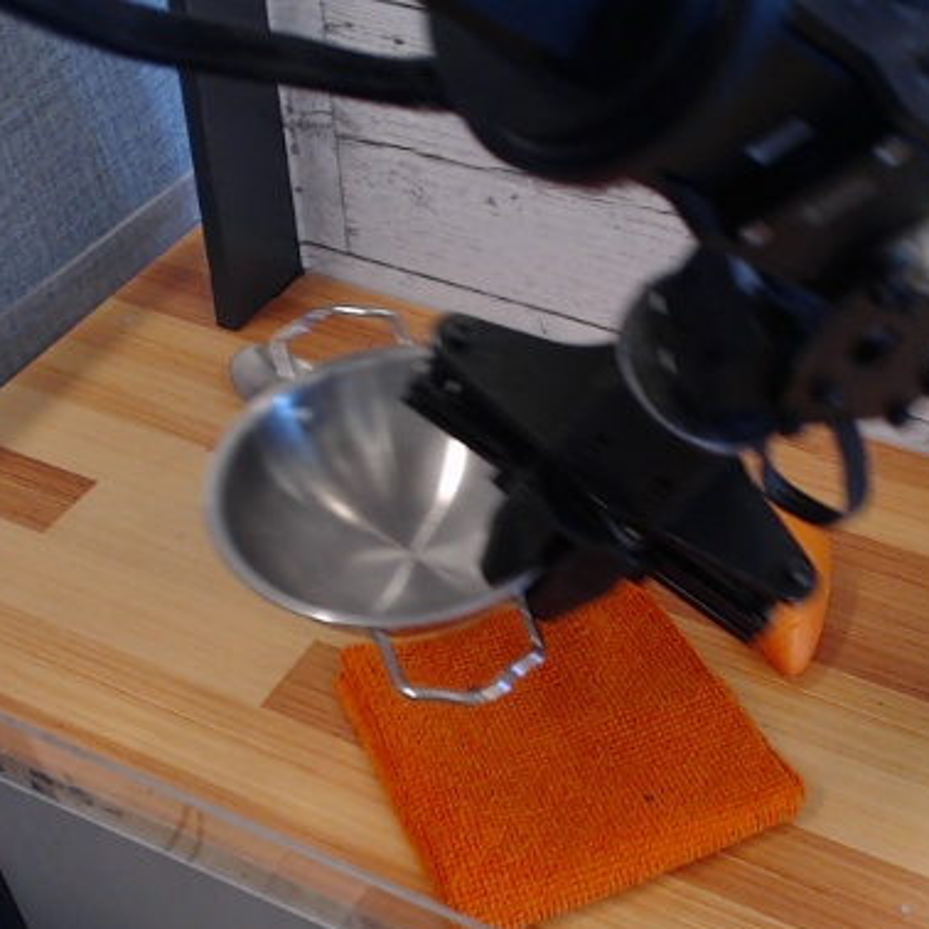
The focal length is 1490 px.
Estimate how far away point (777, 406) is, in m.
0.28
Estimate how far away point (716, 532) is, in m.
0.34
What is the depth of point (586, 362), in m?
0.34
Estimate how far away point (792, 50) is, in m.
0.18
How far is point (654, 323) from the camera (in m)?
0.29
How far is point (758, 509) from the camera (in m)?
0.34
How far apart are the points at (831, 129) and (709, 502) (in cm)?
14.6
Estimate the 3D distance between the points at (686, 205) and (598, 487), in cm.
12.7
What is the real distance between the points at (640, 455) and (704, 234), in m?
0.11
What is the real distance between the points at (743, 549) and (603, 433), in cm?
4.6
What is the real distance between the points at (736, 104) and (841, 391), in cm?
11.1
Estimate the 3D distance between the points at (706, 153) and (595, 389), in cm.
14.3
